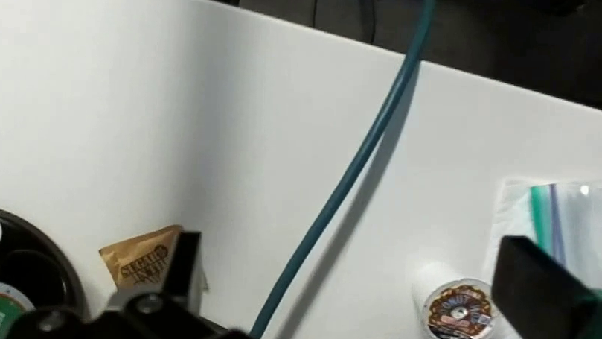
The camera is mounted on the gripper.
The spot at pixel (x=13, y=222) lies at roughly 13.4 in from the camera.
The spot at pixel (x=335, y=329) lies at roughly 15.1 in from the camera.
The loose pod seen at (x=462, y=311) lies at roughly 13.5 in from the camera.
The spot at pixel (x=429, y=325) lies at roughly 13.5 in from the camera.
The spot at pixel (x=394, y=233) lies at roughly 14.7 in from the camera.
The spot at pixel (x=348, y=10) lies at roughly 47.7 in from the camera.
